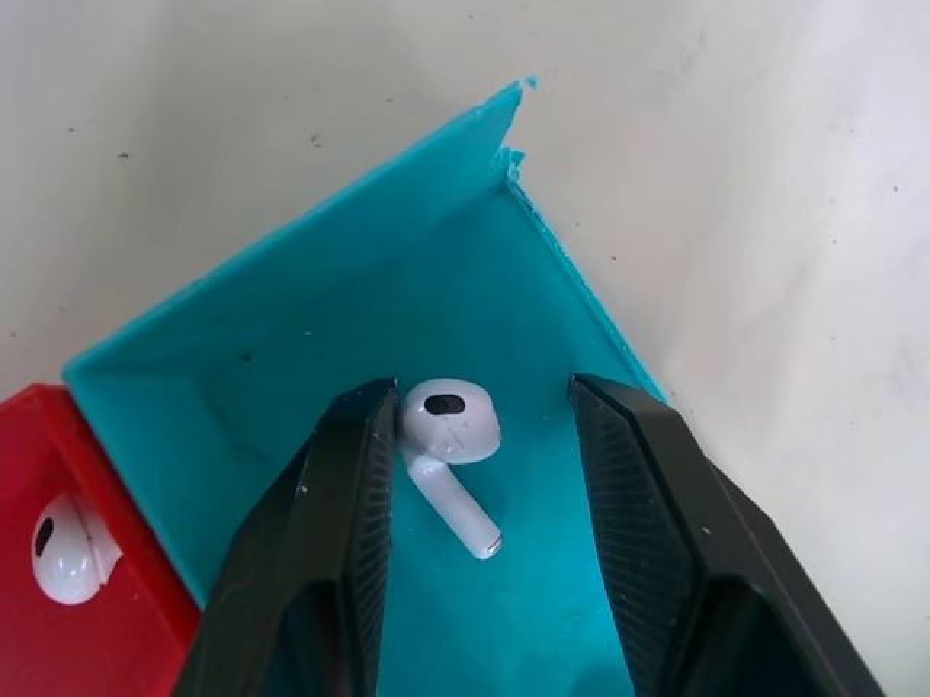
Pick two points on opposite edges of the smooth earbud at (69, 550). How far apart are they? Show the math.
Actual size ≈ 1.4 cm
Edges: (39, 520), (103, 585)
Size in the image = √((103 − 39)² + (585 − 520)²) = 91 px
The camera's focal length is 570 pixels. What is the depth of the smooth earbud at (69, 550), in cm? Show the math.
Depth = focal length × actual size / size in the image = 570 × 1.4 / 91 = 8.8 cm
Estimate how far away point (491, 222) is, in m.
0.106
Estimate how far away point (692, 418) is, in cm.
11.0
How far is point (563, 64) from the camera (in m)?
0.112
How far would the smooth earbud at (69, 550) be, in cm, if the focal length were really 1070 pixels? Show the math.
Depth = focal length × actual size / size in the image = 1070 × 1.4 / 91 = 16.5 cm
